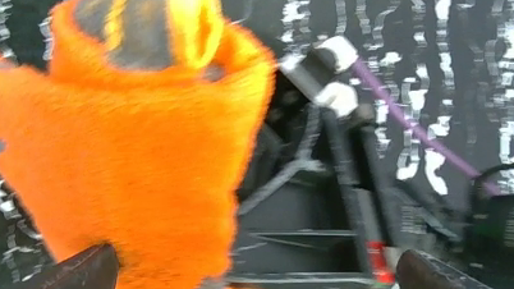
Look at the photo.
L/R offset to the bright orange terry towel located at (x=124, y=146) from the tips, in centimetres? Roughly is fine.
Left by 4 centimetres
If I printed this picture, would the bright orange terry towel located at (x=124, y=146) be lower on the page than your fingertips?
No
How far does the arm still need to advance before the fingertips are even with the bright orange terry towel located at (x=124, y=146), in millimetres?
~14 millimetres
